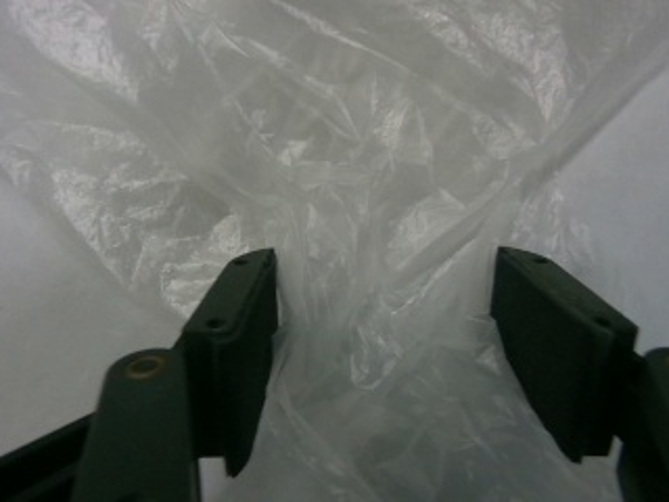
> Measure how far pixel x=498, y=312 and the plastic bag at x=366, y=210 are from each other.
~3 cm
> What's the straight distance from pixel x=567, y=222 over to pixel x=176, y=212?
~9 cm
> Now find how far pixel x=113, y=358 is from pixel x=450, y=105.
~9 cm
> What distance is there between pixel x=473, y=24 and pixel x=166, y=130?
~8 cm
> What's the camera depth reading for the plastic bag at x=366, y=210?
~10 cm
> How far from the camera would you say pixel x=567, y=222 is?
~9 cm
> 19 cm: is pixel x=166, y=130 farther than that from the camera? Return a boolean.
false
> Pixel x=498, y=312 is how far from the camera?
~9 cm
